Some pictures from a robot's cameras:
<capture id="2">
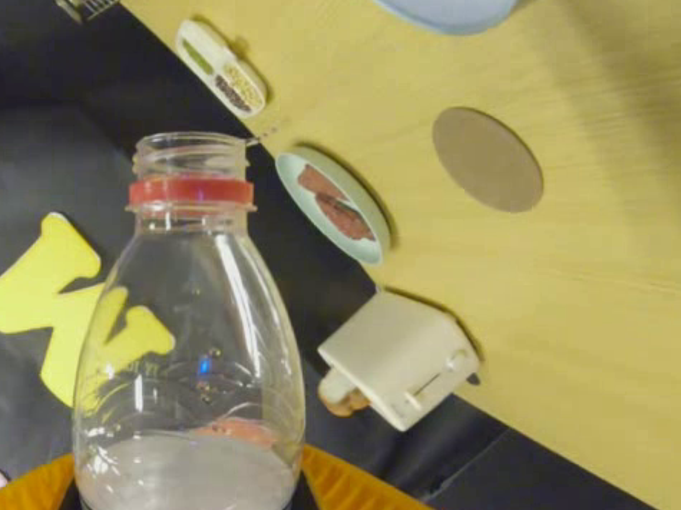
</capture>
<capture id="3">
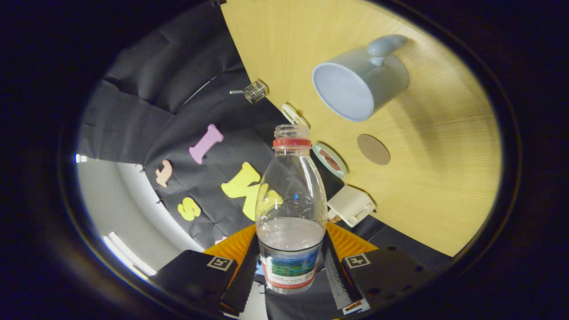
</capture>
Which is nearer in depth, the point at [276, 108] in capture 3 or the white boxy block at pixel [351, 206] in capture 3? The closer one is the white boxy block at pixel [351, 206] in capture 3.
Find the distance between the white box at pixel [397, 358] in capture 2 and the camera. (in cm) 58.4cm, roughly.
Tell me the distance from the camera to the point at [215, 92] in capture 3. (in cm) It's roughly 80.4cm from the lens.
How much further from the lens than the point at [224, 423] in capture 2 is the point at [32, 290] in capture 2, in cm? Close to 61.8cm.
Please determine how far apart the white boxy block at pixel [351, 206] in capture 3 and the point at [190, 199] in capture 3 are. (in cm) I get 110.3cm.
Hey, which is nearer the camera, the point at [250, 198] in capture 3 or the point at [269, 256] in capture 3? That would be the point at [269, 256] in capture 3.
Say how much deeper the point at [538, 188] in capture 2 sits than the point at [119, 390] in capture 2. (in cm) It's 22.7cm deeper.
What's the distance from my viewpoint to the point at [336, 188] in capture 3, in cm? Maybe 80.5cm.
